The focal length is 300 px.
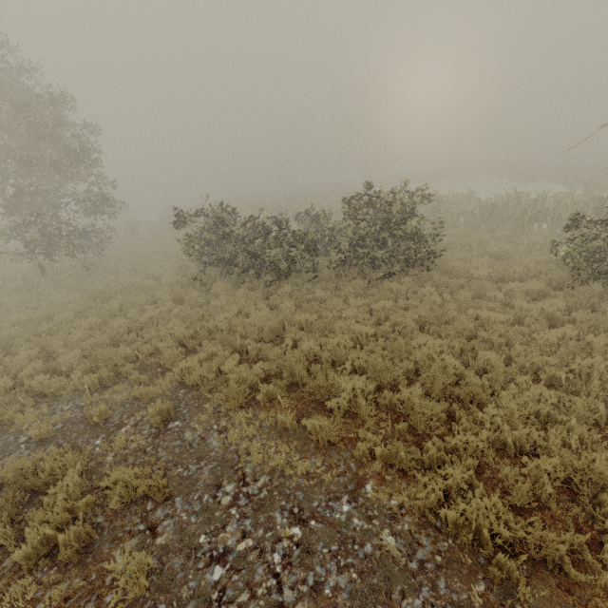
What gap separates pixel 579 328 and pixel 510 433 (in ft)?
14.1

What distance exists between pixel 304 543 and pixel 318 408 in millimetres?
2419

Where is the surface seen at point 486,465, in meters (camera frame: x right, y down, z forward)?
(2.79, 2.46, 4.64)

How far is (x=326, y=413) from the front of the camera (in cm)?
593

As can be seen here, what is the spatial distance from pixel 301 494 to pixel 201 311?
24.6 feet

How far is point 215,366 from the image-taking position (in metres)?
7.46

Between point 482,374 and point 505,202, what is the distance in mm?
14811

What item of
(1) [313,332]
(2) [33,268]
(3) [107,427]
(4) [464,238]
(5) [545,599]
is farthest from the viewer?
(2) [33,268]

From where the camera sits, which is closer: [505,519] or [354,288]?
[505,519]

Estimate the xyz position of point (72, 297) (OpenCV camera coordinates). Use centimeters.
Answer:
(-1061, -28, 1395)

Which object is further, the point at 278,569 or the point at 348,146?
the point at 348,146

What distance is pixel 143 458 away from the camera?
18.2ft

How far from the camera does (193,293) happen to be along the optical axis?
1184 cm

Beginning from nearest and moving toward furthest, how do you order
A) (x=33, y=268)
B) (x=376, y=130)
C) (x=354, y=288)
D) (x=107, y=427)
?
(x=107, y=427)
(x=354, y=288)
(x=33, y=268)
(x=376, y=130)

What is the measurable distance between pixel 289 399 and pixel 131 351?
5.44 m

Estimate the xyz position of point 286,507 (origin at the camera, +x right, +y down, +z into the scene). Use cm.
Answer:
(-26, 296, 442)

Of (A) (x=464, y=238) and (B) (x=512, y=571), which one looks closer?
(B) (x=512, y=571)

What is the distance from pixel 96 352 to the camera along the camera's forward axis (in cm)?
802

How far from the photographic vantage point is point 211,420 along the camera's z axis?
6.13m

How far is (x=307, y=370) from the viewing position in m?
7.38

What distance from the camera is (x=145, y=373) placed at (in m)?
8.08
